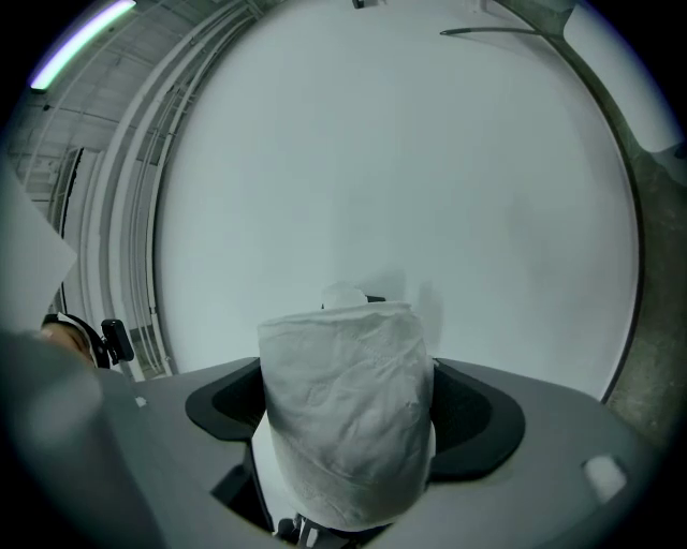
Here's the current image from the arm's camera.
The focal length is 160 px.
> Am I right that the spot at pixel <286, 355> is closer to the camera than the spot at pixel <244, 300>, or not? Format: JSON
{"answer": true}
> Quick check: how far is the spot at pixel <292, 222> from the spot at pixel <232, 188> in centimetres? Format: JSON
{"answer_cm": 22.5}
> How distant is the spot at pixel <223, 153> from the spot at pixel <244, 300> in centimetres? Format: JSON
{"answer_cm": 43.4}
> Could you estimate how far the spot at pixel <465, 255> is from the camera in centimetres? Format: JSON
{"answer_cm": 24.2}
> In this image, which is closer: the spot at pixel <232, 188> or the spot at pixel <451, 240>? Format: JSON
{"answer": "spot at pixel <451, 240>"}
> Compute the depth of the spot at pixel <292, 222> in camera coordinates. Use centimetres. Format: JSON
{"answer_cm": 30.9}
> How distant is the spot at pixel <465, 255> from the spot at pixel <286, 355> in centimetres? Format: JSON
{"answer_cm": 30.1}
